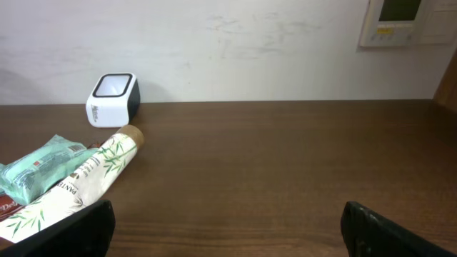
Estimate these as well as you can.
Compared with the jaws, the teal packet at (29, 175) is off to the left.
Moving straight along its axis, the tool tip reaches the level of the teal packet at (29, 175) after 16 cm.
